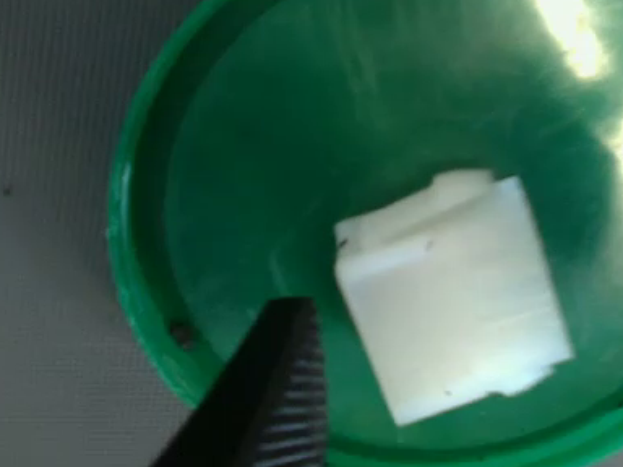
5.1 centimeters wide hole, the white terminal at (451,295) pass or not Yes.
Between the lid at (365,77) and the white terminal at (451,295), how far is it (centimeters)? 3.0
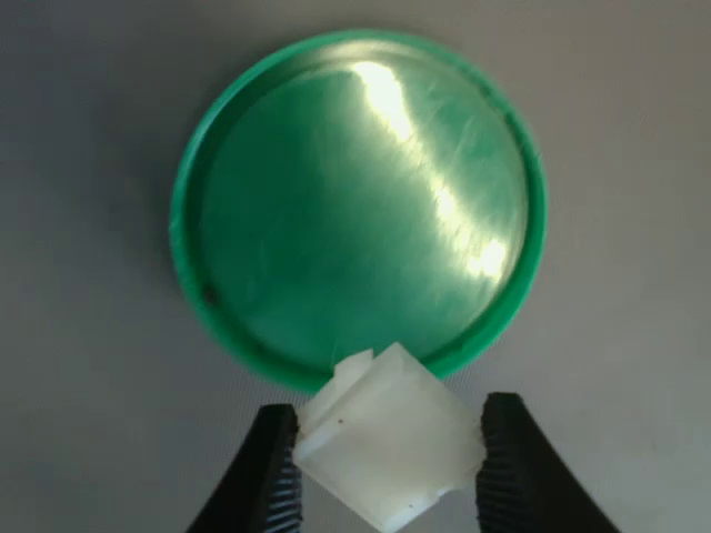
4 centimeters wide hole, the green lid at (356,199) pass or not No.
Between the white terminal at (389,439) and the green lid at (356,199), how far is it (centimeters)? 6.3
